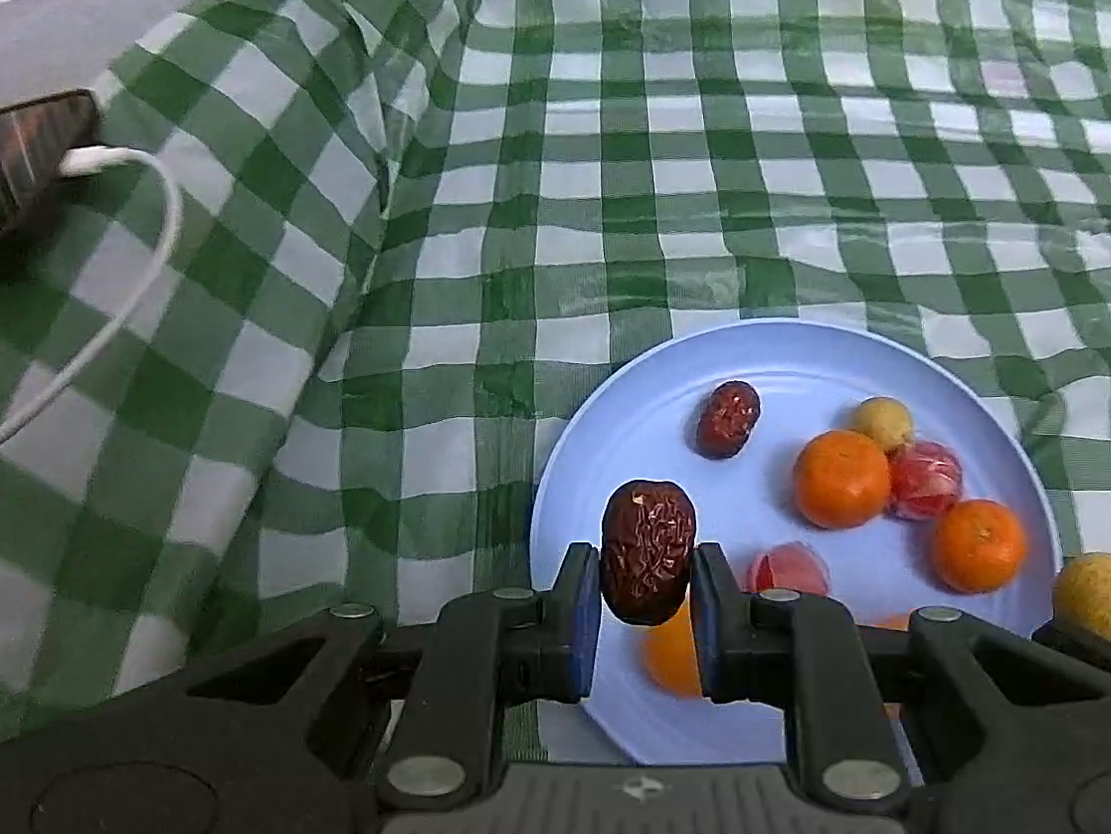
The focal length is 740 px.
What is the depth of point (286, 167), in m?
0.269
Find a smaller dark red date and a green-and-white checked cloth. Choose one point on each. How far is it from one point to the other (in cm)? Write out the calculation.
Smaller dark red date: at (728, 419), depth ≈ 28.2 cm
Green-and-white checked cloth: at (1048, 55), depth ≈ 45.8 cm
Offset across the image ≈ 37.5 cm
Depth offset = 45.8 − 28.2 = 17.6 cm
Distance = √(offset across the image² + depth offset²) = √(37.5² + 17.6²) = 41.4 cm
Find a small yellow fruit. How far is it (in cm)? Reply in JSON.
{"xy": [1098, 594], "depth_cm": 14.9}
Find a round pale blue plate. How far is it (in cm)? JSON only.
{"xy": [811, 374], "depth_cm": 30.8}
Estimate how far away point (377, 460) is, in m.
0.287
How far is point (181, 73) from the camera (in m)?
0.230
